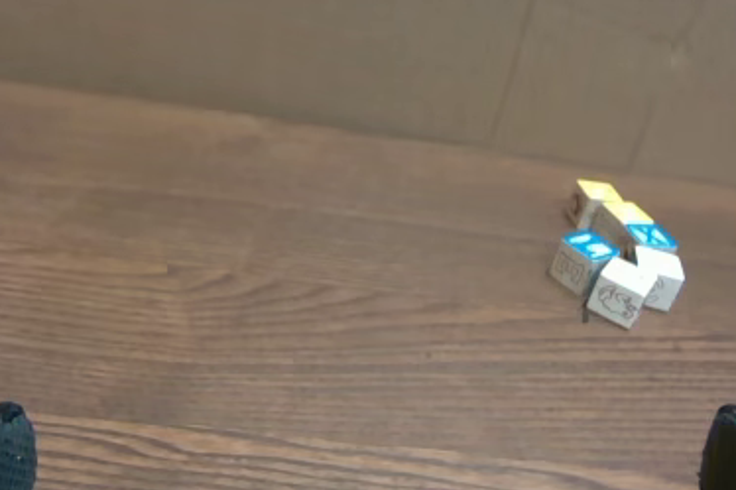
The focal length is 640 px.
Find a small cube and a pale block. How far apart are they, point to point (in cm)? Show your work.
Small cube: at (624, 282), depth: about 40.3 cm
Pale block: at (656, 260), depth: about 42.9 cm
Difference in the image plane: about 3.4 cm
Depth difference = 42.9 - 40.3 = 2.6 cm
Distance = sqrt(difference in the image plane^2 + depth difference^2) = sqrt(3.4^2 + 2.6^2) = 4.3 cm
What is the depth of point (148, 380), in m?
0.312
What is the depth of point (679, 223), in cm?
55.5
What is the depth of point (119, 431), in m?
0.285
